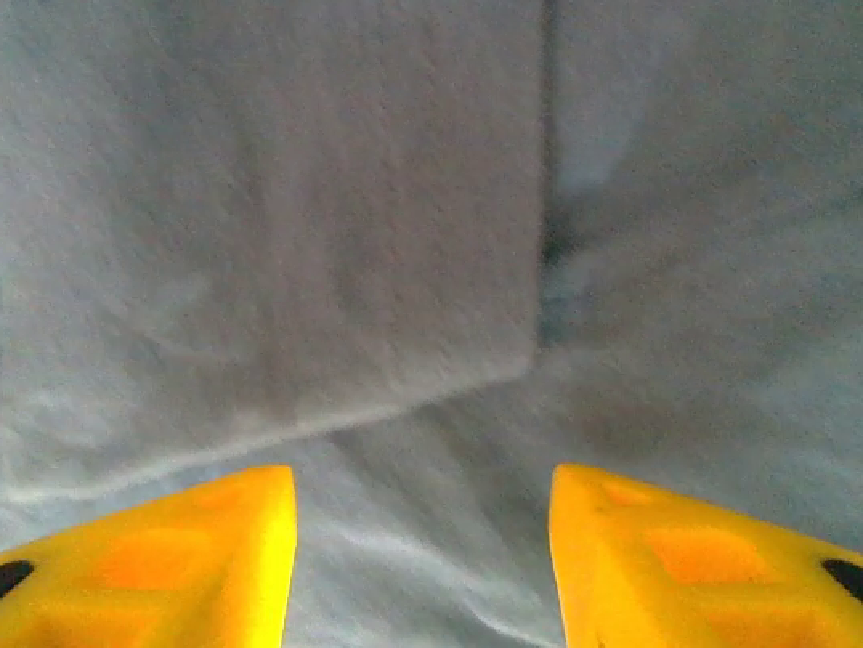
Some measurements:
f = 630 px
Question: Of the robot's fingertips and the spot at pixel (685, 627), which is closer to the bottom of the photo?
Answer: the spot at pixel (685, 627)

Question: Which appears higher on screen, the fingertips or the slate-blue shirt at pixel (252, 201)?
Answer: the slate-blue shirt at pixel (252, 201)

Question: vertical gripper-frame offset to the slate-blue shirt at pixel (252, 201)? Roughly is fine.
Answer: 4 cm up

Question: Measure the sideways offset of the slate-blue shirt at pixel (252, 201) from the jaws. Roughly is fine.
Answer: 3 cm left

